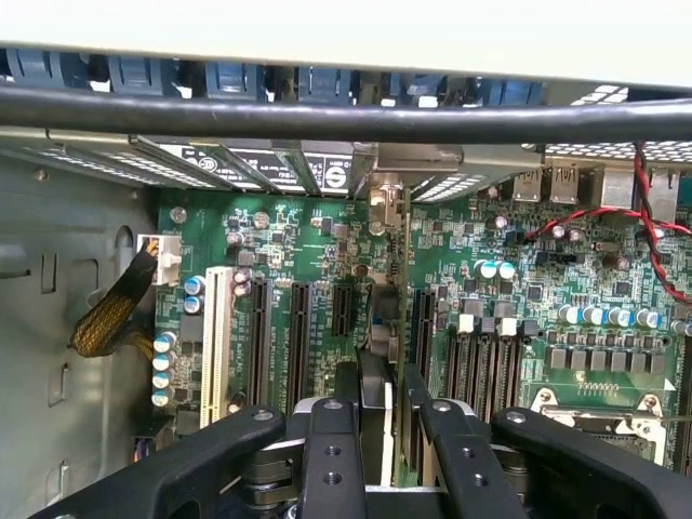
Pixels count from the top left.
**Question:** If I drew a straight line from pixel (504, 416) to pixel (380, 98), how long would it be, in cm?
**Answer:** 8.4 centimetres.

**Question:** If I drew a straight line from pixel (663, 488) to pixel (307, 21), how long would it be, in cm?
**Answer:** 9.8 centimetres.

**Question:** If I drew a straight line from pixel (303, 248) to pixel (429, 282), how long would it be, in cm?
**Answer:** 6.7 centimetres.

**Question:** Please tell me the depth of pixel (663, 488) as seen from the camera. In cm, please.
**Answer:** 7.5 centimetres.

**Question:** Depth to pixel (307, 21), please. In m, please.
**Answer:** 0.061 metres.

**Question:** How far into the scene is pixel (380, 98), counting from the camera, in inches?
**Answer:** 4.0 inches.

